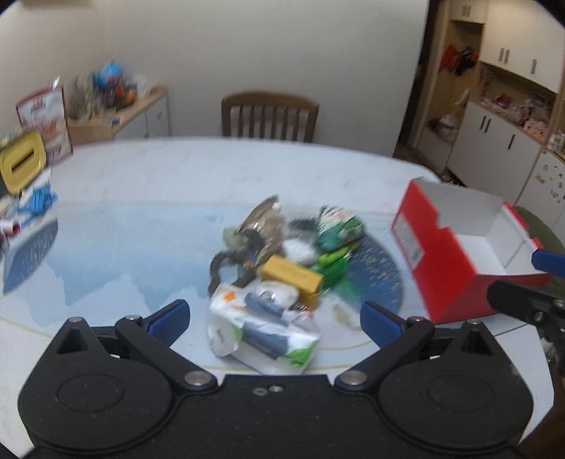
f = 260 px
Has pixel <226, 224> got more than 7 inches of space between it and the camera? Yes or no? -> yes
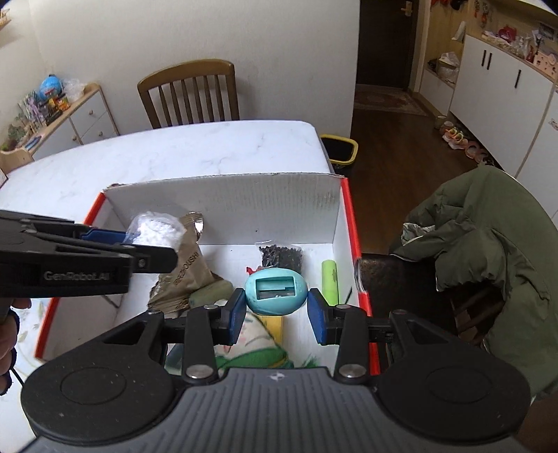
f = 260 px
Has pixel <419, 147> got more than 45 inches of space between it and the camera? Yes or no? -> yes
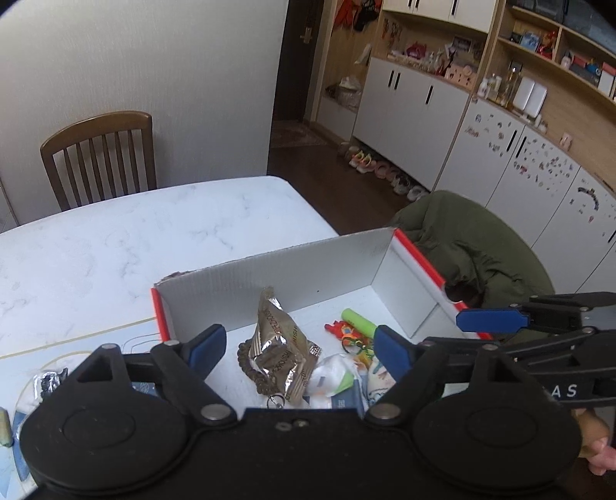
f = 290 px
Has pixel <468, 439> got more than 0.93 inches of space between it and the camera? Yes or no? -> yes
